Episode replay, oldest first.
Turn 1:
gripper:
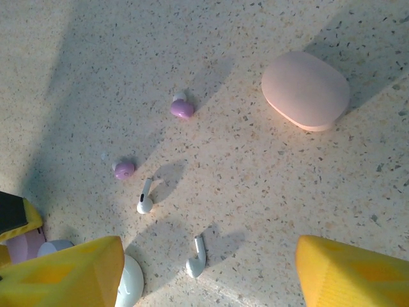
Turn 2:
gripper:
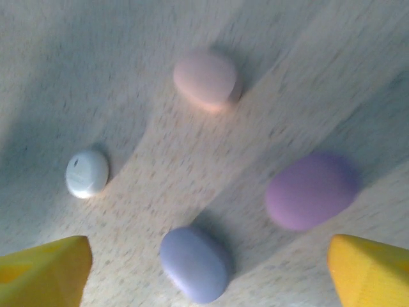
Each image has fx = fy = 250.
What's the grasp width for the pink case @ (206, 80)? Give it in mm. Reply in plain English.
61 millimeters wide.
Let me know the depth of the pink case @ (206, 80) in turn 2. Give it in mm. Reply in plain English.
About 197 millimeters from the camera.
